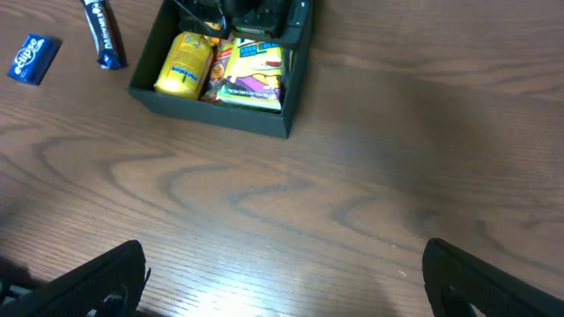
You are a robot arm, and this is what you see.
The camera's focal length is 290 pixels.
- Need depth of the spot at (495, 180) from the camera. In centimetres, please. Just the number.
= 36.0
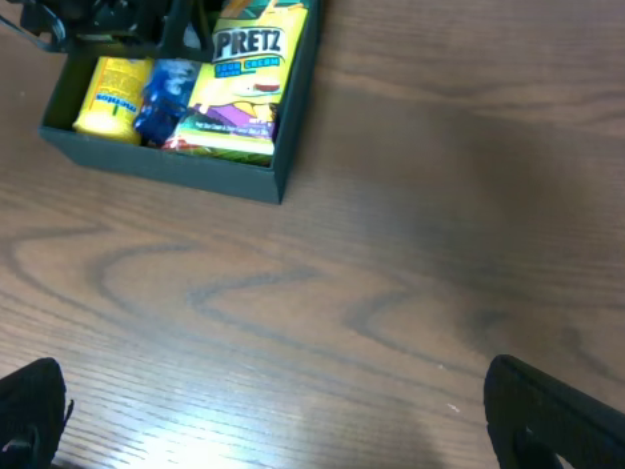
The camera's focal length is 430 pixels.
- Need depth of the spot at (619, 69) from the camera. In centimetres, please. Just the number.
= 43.7
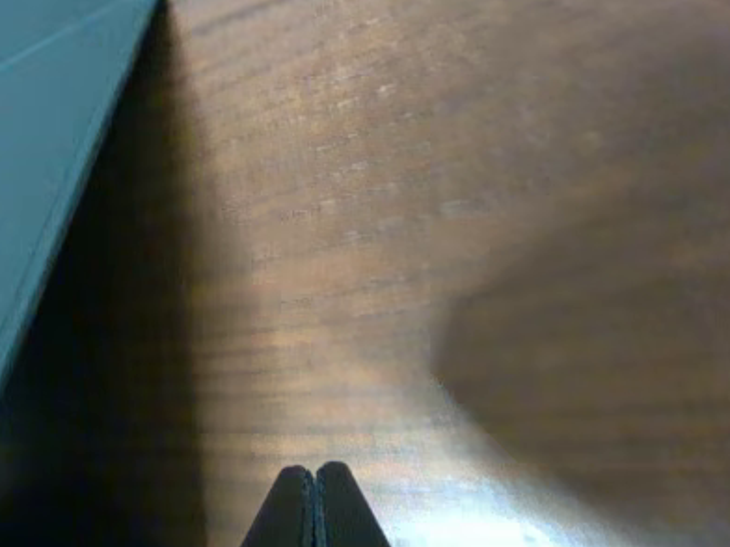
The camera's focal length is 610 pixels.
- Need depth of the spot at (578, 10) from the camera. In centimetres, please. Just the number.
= 12.4
